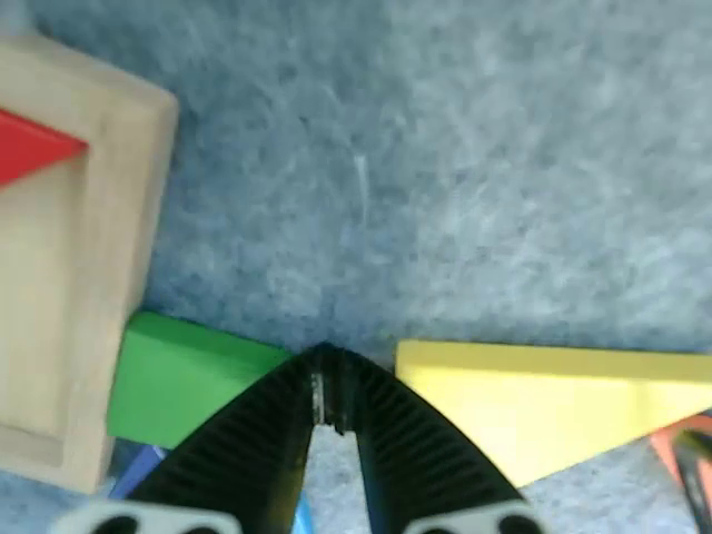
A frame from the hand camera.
Between pixel <6, 139> and the yellow triangle at <534, 406>, the one that lies farther from the camera is the yellow triangle at <534, 406>.
Pixel <425, 304> has a depth from the camera of 0.105 m.
Measured from the camera, pixel <248, 82> is 0.082 m away.
From the lens, pixel <320, 486> is about 0.148 m away.
The z-distance from the camera to pixel <193, 120> is 0.086 m.
The distance from pixel <425, 304> to the yellow triangle at <534, 406> is 0.033 m.
Pixel <401, 156> appears at a camera distance of 0.087 m.
The range from the camera to pixel <674, 284> is 0.097 m.
